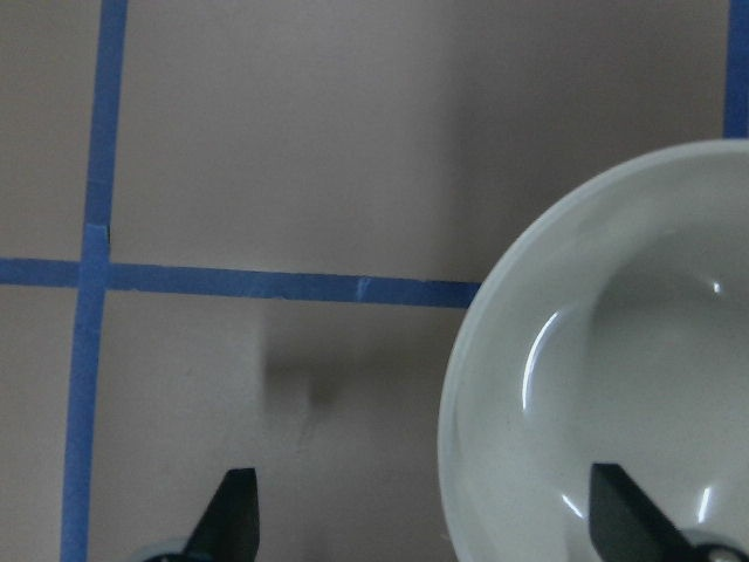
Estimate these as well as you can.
In camera coordinates, the bowl at pixel (602, 348) has a depth of 19.4 centimetres.
Measured left/right from the fingertips, the bowl at pixel (602, 348) sits 6.7 centimetres to the right.
Measured in the wrist cam image, the bowl at pixel (602, 348)'s vertical distance from the end effector's aim line is 3.0 centimetres up.
